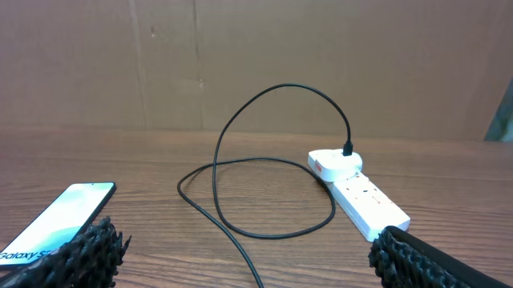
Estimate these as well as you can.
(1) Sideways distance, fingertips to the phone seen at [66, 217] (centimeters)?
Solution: 26.0 centimetres to the left to line up with the phone seen at [66, 217].
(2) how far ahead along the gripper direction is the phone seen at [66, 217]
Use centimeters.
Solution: 20.7 centimetres ahead.
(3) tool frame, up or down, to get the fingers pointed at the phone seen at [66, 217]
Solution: For pointing at the phone seen at [66, 217], the required vertical shift in gripper coordinates is down.
